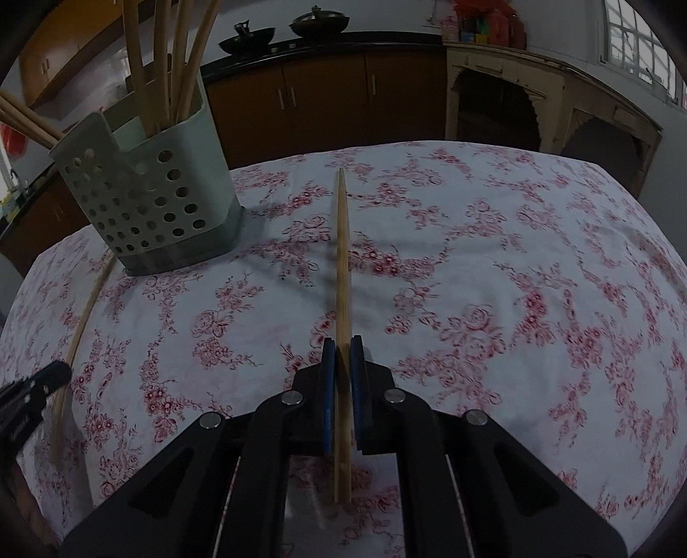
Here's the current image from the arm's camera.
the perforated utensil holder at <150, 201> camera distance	14.0 centimeters.
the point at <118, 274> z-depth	19.3 centimeters.
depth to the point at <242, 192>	24.9 centimeters.
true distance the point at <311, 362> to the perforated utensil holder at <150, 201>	15.0 centimeters.
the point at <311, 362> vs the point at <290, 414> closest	The point at <290, 414>.
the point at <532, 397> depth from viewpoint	10.0 centimeters.
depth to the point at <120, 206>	13.4 centimeters.
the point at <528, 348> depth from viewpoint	11.8 centimeters.
